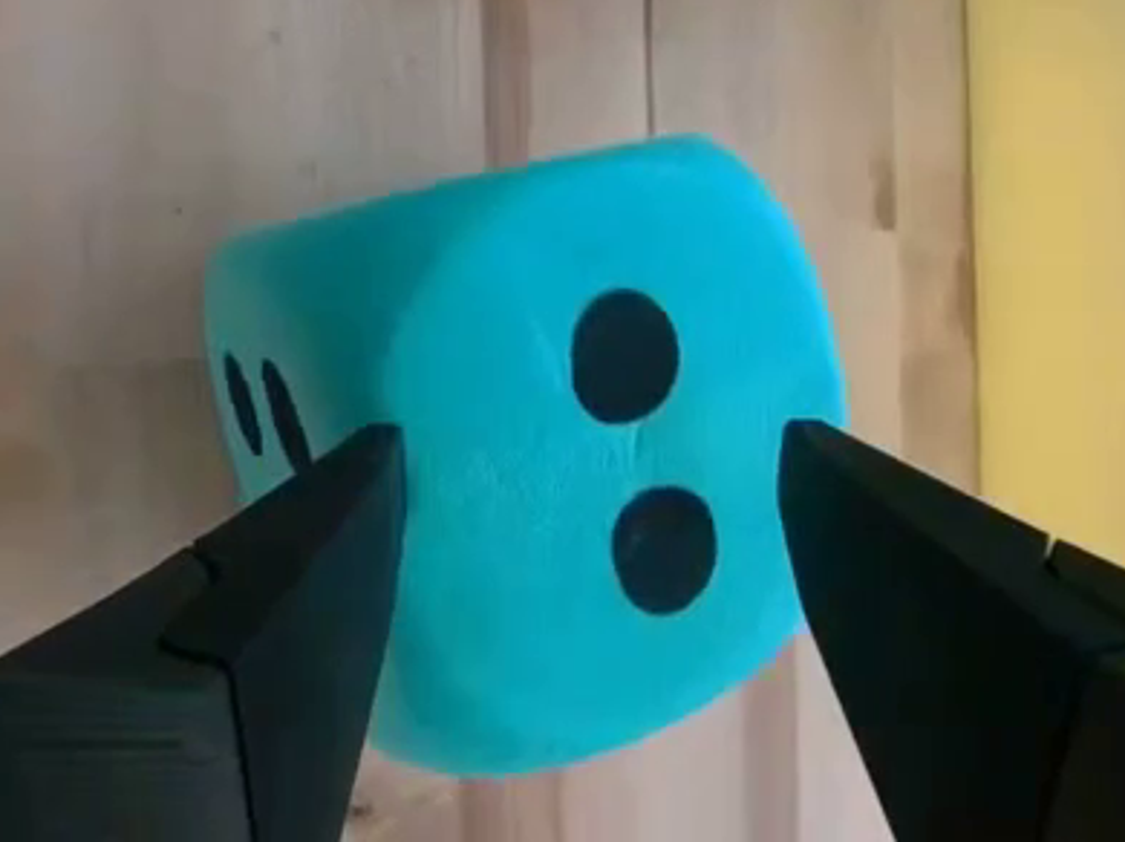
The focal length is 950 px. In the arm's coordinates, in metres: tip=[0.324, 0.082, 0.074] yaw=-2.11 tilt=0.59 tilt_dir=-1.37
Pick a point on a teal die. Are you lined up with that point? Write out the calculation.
Teal die: pixel (529, 497)
Spot straight below the gripper: (551, 466)
Error right in the picture ~ -0.002 m
Error up in the picture ~ -0.004 m
Picture right, in the arm's axes = (cos(yaw), sin(yaw)) = (cos(-2.11), sin(-2.11)) = (-0.513, -0.858)
Picture up, in the arm's axes = (-sin(yaw), cos(yaw)) = (0.858, -0.513)
Move = error right * picture right + error up * picture up = -0.002 * (-0.513, -0.858) + (-0.004) * (0.858, -0.513) = (-0.002, 0.004) m
New position = tip + move = (0.324, 0.082) + (-0.002, 0.004) = (0.322, 0.086) m
Length of the move = sqrt((-0.002)**2 + 0.004**2) = 0.004 m
Lined up (within 0.02 m)? 0.004 < 0.02, so yes
